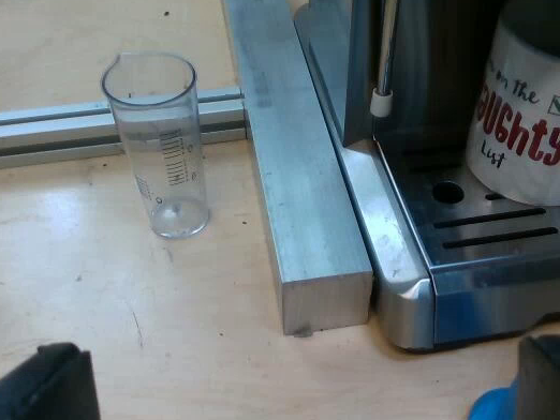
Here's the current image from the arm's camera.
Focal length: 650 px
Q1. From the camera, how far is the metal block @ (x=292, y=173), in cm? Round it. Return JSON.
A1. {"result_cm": 41}

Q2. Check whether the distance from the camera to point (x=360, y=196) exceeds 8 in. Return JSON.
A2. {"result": true}

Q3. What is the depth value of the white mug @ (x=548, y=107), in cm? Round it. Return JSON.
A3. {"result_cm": 33}

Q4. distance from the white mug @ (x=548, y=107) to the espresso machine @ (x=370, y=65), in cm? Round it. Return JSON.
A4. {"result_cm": 10}

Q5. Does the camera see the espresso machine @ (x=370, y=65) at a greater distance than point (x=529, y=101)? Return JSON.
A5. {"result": true}

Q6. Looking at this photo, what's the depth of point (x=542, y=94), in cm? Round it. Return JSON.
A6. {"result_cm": 32}

